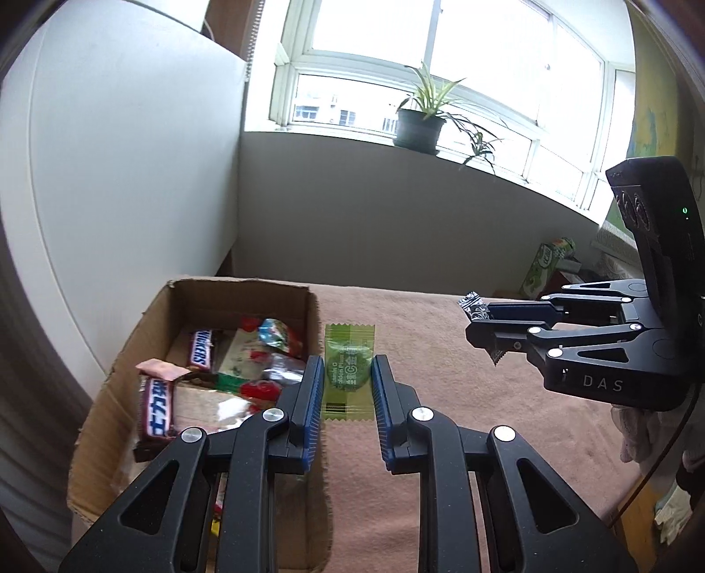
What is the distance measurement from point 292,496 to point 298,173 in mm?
709

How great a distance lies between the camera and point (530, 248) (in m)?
0.881

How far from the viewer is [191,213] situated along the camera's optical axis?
0.411 meters

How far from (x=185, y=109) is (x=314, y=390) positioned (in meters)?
0.444

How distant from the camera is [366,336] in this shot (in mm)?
129

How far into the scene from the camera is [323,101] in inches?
45.90

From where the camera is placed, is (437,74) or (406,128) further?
(437,74)

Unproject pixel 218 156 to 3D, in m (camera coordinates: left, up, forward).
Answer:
(0.281, 0.299, 0.489)

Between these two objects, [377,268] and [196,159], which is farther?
[377,268]

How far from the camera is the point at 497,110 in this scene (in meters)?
1.173

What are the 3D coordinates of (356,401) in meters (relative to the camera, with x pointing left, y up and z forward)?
(-0.004, -0.048, 0.113)

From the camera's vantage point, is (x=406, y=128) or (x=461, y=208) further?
(x=461, y=208)

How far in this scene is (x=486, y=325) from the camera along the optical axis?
13.7 centimetres

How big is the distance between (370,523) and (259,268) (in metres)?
0.784

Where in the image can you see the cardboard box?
(113, 405)

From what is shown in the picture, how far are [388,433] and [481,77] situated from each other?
183.5 centimetres

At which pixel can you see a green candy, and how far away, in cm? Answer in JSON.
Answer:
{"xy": [348, 374], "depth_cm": 11.8}

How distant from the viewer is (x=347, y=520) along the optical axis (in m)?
0.147

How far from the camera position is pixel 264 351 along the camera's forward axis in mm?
233
